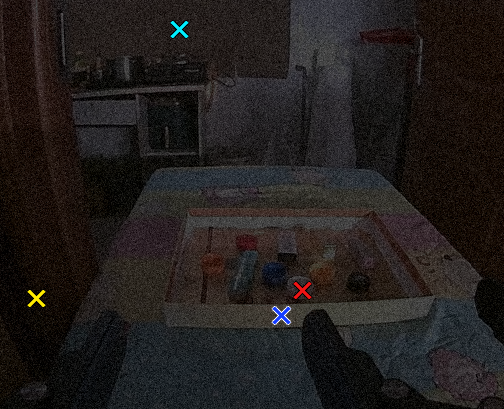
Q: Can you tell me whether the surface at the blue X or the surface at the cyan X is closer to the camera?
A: the surface at the blue X
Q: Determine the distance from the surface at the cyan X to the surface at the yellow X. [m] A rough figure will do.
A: 2.14m
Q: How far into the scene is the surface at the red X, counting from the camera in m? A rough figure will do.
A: 0.42m
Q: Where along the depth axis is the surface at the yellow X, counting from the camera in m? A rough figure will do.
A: 0.31m
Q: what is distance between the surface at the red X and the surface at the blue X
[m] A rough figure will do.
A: 0.07m
